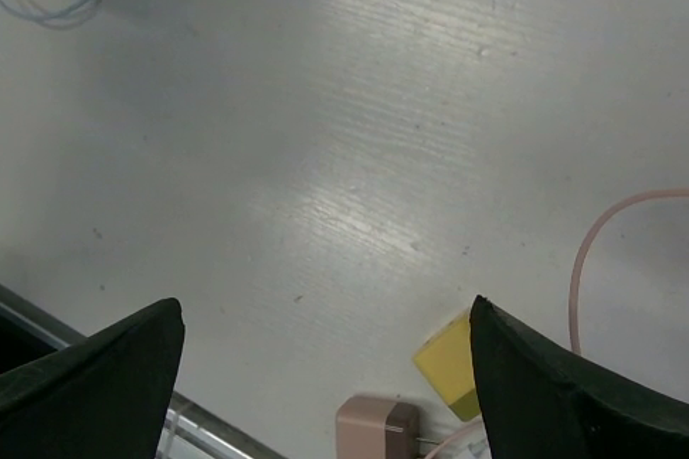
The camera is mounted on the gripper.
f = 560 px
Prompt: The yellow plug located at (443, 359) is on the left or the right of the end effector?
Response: right

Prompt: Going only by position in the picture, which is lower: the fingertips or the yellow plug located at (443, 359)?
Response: the yellow plug located at (443, 359)

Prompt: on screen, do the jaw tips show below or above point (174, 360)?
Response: above

